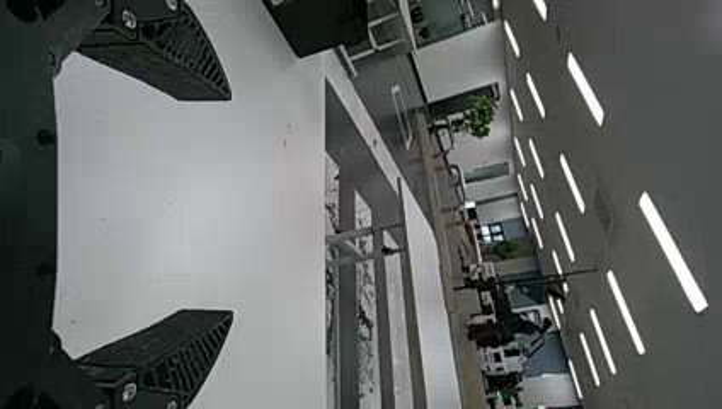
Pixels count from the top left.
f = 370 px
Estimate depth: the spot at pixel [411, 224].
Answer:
Close to 144 cm.
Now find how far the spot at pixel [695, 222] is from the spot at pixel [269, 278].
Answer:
Best guess: 406 cm.
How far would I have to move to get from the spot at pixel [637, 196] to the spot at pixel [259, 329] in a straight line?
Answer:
About 509 cm apart.
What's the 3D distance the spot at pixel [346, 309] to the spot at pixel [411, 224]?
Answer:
About 128 cm, straight-line.
